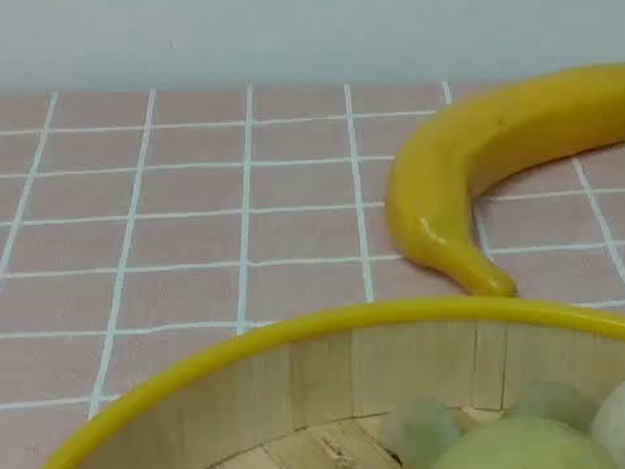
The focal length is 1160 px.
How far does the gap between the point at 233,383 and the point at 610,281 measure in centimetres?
15.6

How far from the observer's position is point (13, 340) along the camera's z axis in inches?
15.64

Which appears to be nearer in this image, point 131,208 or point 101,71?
point 131,208

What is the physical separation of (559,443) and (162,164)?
0.884ft

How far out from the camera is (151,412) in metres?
0.310

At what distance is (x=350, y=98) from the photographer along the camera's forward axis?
21.18 inches

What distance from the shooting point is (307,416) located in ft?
1.116

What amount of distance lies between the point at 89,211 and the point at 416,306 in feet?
0.574

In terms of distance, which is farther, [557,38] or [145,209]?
[557,38]

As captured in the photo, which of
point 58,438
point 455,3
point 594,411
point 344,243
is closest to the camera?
point 594,411

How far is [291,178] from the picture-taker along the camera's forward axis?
18.90 inches

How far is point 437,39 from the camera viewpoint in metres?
0.547

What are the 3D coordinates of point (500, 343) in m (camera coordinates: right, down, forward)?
(0.055, 0.032, 0.337)

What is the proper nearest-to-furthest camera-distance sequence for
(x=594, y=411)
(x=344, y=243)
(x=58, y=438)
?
(x=594, y=411) → (x=58, y=438) → (x=344, y=243)

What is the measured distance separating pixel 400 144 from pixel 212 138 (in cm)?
8.2

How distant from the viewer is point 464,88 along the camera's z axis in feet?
1.791

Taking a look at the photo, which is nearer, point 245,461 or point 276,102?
point 245,461

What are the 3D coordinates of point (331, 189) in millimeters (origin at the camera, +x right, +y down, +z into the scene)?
(8, -18, 473)

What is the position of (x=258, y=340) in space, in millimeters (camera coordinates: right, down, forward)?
(-15, 30, 331)

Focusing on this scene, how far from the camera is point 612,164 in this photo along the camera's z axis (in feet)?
1.571

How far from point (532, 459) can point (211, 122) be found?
300mm

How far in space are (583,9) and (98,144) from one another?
0.739ft

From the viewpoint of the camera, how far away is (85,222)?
45.8 centimetres
